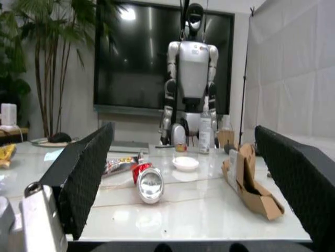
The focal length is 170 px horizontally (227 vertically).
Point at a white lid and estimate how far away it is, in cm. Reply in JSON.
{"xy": [186, 164], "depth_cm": 55.6}
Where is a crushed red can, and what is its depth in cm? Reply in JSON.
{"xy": [149, 181], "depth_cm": 33.9}
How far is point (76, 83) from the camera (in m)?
2.518
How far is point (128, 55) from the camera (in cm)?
241.3
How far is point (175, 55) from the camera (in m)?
1.131
